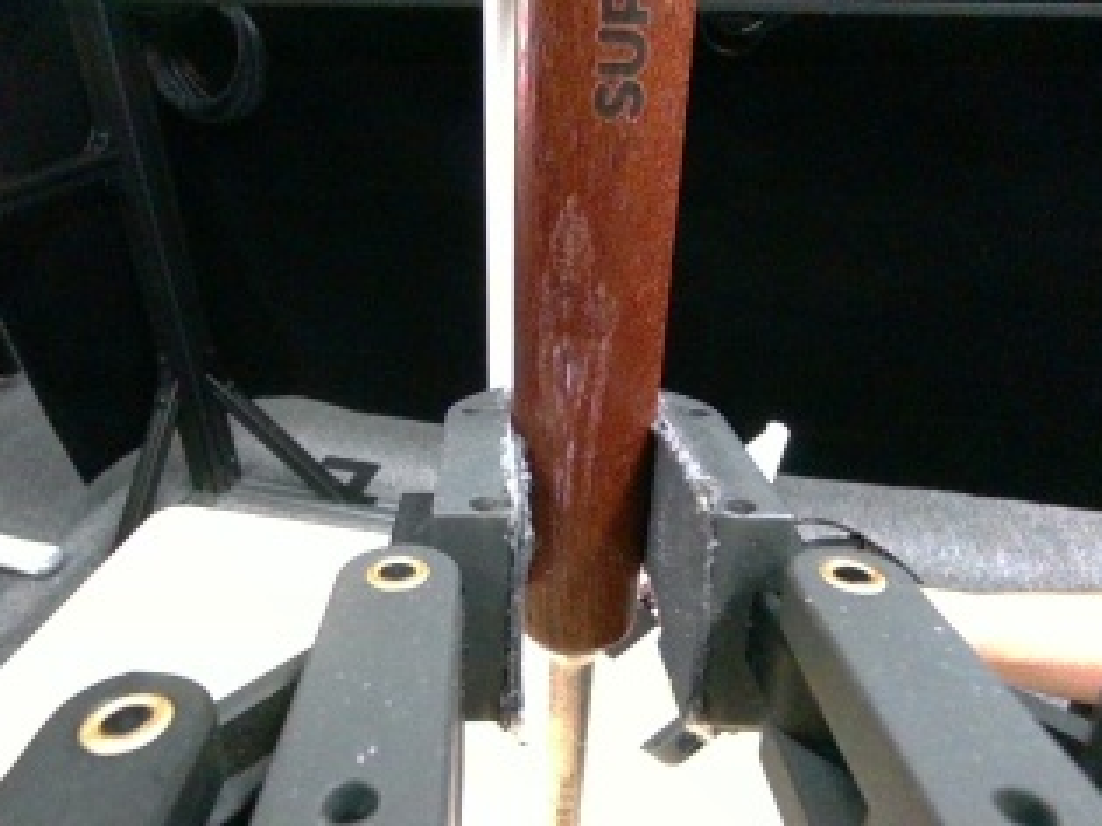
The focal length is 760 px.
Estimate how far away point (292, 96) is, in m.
1.352
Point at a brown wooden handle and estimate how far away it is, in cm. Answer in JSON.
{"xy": [606, 33], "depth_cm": 7.7}
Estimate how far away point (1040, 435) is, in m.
1.302
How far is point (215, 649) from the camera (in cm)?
51.4
